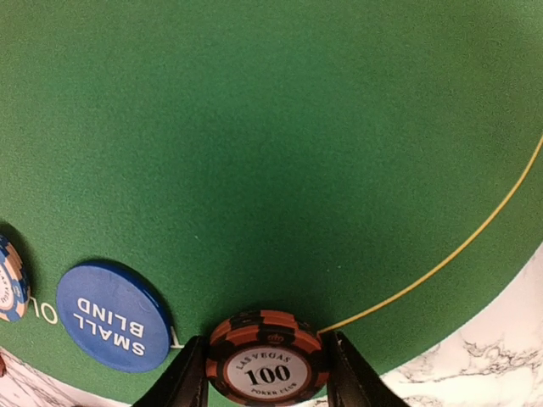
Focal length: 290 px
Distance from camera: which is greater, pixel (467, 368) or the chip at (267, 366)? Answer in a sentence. Measured from the camera, the farther of pixel (467, 368) and the chip at (267, 366) is pixel (467, 368).
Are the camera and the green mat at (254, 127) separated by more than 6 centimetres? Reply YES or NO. YES
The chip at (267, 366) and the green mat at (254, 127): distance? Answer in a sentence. The vector from the chip at (267, 366) to the green mat at (254, 127) has a length of 7.2 centimetres.
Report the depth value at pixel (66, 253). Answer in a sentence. The estimated depth of pixel (66, 253) from the camera is 8.8 centimetres.
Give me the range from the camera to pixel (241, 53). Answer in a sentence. From where the picture was taken, pixel (241, 53) is about 7.3 centimetres away.
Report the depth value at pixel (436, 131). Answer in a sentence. Relative to the camera, pixel (436, 131) sits at a depth of 7.8 centimetres.
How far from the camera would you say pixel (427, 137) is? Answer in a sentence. Pixel (427, 137) sits 7.8 centimetres from the camera.
